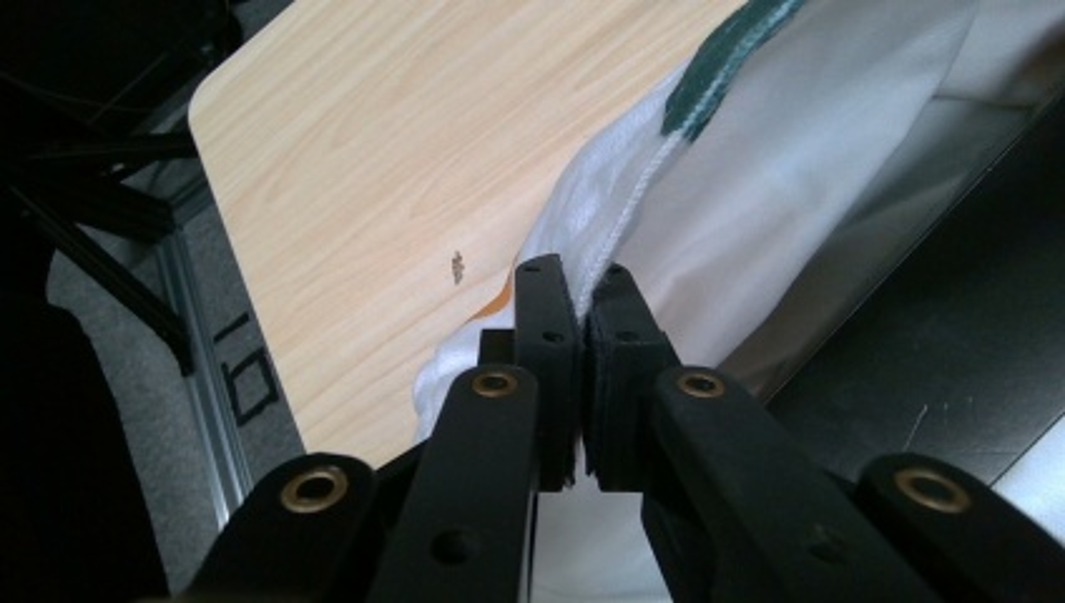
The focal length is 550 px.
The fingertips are 117 millimeters off the work surface.
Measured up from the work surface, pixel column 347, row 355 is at 0 millimeters.
